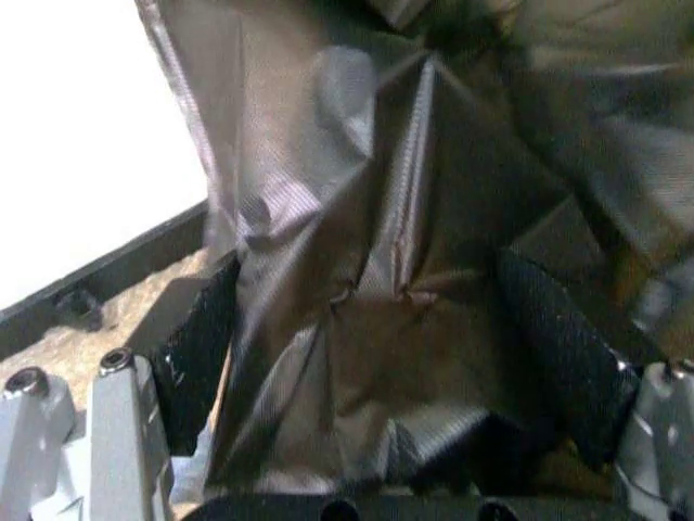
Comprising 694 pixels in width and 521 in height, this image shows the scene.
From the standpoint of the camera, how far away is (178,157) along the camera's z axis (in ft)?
1.139

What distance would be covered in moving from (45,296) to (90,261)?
55 millimetres

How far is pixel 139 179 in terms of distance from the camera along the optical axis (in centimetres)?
34.4

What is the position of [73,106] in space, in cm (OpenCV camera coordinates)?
(-21.8, -9.5, 27.7)

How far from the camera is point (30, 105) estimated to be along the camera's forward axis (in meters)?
0.265

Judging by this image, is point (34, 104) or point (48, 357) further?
point (48, 357)

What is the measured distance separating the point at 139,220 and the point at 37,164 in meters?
0.094

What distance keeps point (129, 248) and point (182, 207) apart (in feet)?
0.226

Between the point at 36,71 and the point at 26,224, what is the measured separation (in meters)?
0.126

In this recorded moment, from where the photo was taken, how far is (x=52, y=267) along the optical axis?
0.365 m

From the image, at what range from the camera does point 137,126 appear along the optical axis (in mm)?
309

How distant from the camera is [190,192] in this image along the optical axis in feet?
1.245

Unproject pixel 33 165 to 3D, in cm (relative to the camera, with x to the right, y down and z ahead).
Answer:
(-26.4, -6.3, 29.3)

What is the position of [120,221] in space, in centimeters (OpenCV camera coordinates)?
(-23.6, -3.3, 36.5)

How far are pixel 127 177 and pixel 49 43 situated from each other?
0.105 meters

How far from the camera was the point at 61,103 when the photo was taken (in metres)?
0.273

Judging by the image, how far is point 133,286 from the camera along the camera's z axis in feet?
1.369

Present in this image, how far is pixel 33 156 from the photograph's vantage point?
288 millimetres

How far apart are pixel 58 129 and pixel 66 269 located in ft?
0.463
